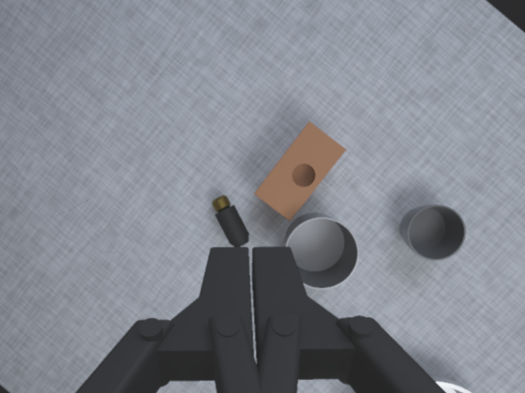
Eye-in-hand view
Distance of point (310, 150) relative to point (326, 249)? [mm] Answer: ~109 millimeters.
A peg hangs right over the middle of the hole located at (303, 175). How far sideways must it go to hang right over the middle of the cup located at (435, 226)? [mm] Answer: ~134 millimeters.
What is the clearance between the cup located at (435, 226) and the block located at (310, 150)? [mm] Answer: ~88 millimeters.
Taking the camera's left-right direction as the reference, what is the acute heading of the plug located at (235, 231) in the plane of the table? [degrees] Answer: ~63 degrees.
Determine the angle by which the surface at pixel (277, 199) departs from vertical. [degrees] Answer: ~90 degrees.
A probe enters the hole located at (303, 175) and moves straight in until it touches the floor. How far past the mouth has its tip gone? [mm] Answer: ~16 millimeters.
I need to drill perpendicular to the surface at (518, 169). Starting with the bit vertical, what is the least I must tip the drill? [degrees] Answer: ~0 degrees.
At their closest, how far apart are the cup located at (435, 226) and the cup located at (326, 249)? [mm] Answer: ~51 millimeters.
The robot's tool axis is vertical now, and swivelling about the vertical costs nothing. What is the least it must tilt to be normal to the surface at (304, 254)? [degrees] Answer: ~0 degrees.
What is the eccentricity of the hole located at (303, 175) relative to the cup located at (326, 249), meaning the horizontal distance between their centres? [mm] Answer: ~70 millimeters.
